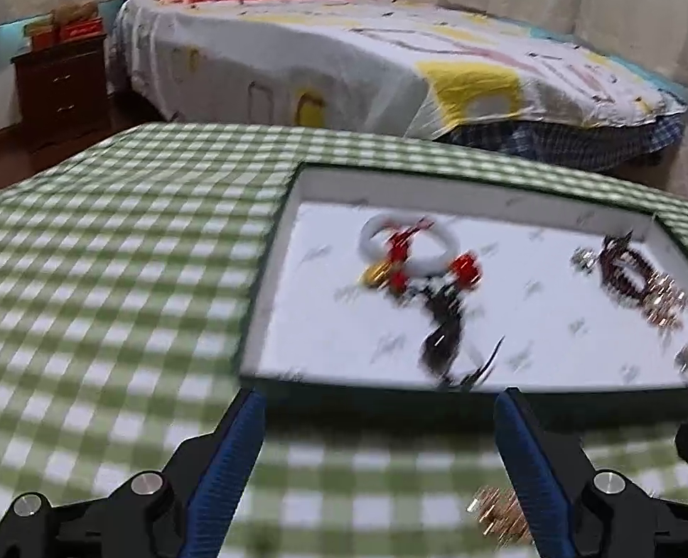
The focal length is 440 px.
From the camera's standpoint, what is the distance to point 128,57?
1.65 meters

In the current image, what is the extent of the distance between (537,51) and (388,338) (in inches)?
46.31

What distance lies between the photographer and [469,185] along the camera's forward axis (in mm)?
336

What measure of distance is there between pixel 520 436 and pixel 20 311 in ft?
0.95

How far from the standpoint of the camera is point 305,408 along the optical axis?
183 millimetres

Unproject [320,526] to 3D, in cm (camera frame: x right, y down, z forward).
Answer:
(-1.1, 9.8, 15.5)

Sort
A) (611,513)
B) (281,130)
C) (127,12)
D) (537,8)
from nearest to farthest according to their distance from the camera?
1. (611,513)
2. (281,130)
3. (537,8)
4. (127,12)

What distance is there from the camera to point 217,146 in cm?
47.9

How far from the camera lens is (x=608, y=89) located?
100.0cm

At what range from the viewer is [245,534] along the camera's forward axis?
15.0 cm

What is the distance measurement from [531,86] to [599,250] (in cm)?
44.5

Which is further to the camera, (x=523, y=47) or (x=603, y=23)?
(x=603, y=23)

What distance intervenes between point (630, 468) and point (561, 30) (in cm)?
193.0

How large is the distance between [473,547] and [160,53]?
1.58 m

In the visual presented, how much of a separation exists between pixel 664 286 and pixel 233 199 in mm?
348

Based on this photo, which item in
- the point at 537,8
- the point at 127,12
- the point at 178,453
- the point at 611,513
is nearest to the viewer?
the point at 611,513

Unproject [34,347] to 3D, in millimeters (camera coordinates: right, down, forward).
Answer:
(-184, 39, 210)

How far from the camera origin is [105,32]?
5.056 feet

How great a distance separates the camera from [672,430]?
0.625 ft

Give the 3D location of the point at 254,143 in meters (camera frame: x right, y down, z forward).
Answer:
(-0.105, -0.157, 0.489)

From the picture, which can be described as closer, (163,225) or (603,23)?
(163,225)

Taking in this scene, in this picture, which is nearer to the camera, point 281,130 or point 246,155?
point 246,155

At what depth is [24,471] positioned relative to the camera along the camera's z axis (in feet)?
0.50
